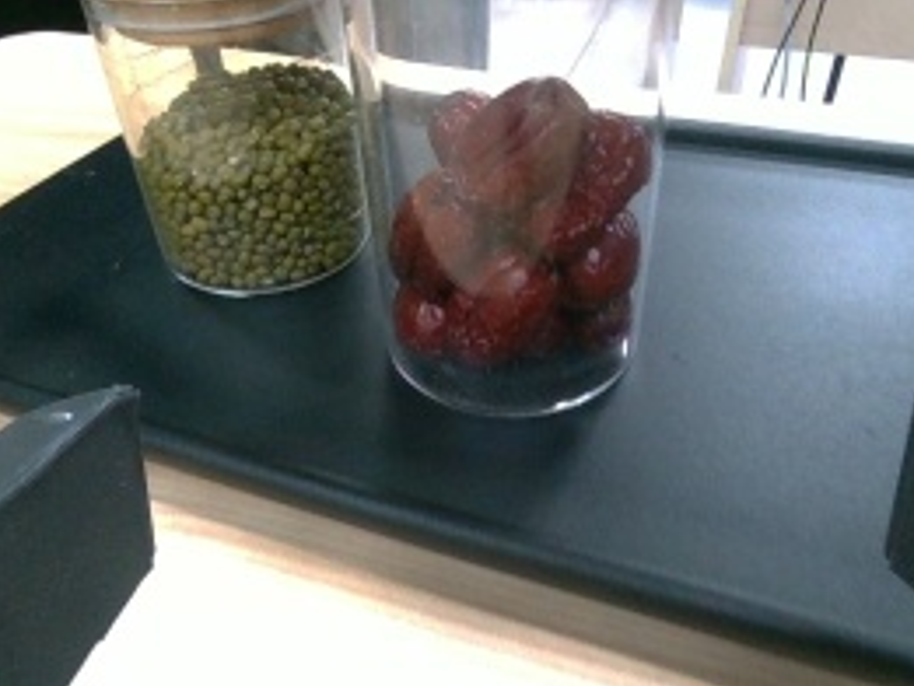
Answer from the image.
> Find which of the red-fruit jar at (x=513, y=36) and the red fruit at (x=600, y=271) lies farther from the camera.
the red fruit
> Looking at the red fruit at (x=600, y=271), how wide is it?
20 millimetres
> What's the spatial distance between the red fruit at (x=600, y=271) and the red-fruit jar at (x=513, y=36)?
52 millimetres
